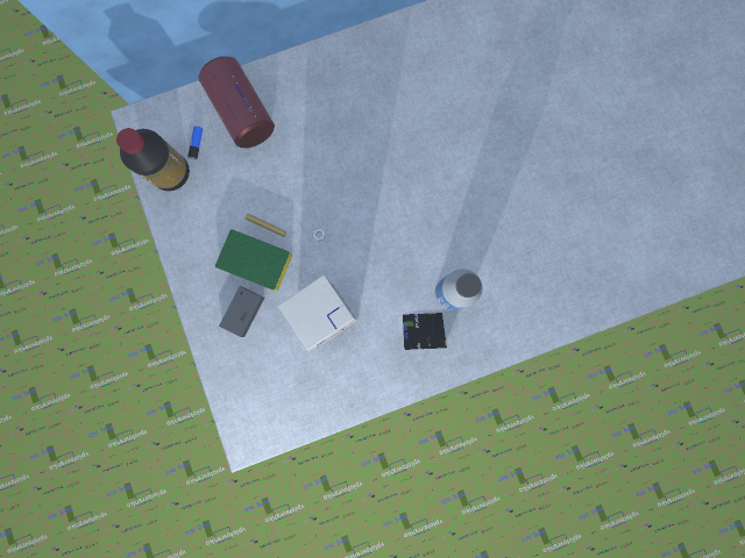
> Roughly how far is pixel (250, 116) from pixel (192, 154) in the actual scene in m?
0.119
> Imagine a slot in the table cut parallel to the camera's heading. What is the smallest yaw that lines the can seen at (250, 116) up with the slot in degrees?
32
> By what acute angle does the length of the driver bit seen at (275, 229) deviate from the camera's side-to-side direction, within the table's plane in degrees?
25
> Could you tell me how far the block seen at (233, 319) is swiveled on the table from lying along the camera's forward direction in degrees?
25
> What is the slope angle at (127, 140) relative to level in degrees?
0
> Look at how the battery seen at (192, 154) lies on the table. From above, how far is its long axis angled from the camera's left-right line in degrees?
81
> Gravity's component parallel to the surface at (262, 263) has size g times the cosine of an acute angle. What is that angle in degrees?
90
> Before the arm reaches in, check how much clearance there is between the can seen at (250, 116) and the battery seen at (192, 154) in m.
0.038
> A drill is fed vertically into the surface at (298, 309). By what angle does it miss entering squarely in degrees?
0
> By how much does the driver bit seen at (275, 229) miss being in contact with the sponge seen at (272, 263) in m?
0.020
